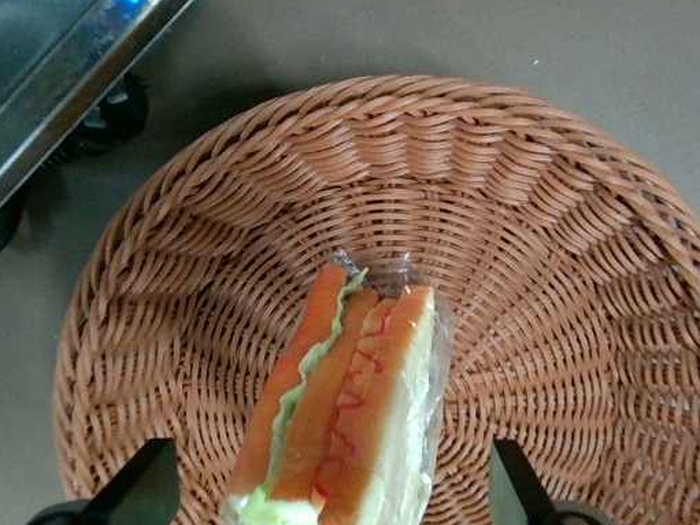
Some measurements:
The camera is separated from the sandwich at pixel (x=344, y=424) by 16.2 cm.
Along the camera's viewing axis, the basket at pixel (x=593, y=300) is 24.6 cm out.
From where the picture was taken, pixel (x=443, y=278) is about 24.7 cm away.
